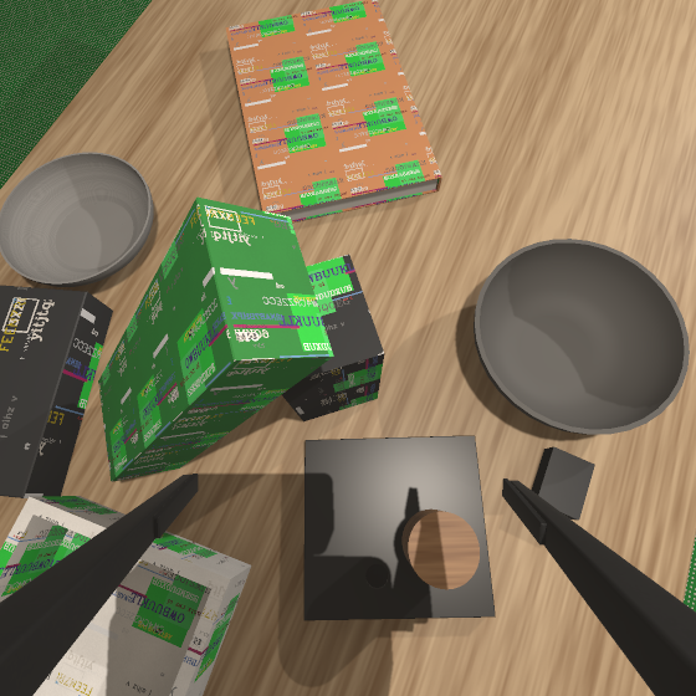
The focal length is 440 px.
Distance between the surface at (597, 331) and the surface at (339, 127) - 9.9 inches
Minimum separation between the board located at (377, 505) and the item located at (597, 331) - 1.2 inches
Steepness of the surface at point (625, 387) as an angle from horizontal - 43 degrees
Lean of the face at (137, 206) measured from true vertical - 60 degrees
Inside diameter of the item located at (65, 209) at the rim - 4.3 inches
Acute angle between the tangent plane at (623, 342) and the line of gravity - 53 degrees
